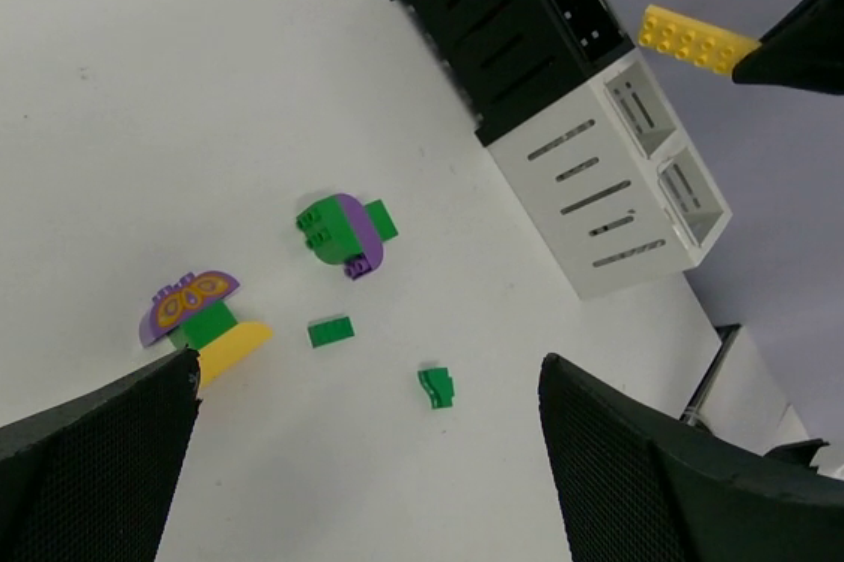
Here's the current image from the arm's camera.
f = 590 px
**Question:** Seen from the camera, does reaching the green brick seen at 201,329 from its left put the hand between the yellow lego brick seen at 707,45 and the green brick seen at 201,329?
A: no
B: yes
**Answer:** A

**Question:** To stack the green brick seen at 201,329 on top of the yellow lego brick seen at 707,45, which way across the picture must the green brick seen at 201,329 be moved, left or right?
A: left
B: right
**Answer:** B

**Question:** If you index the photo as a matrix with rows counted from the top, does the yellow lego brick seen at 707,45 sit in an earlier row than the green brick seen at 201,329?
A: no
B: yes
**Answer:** B

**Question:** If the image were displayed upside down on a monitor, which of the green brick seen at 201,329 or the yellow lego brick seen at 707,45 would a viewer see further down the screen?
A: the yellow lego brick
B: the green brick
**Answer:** A

